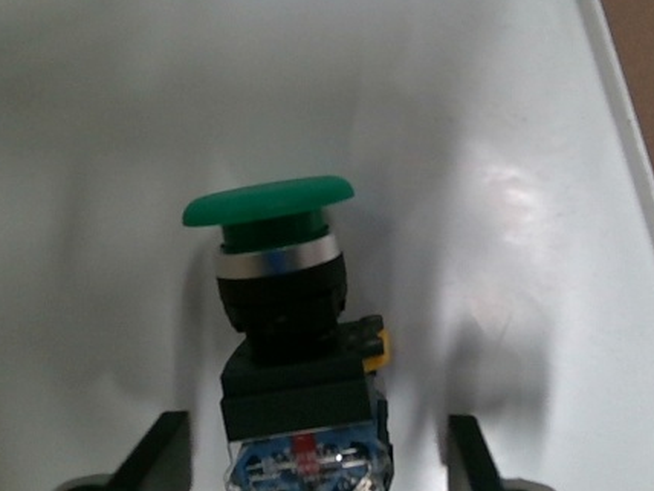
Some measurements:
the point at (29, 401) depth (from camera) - 17cm.
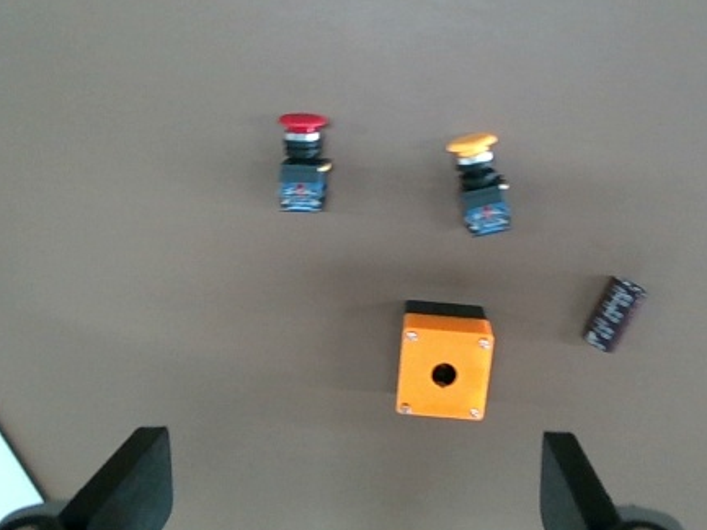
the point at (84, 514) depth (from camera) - 12cm.
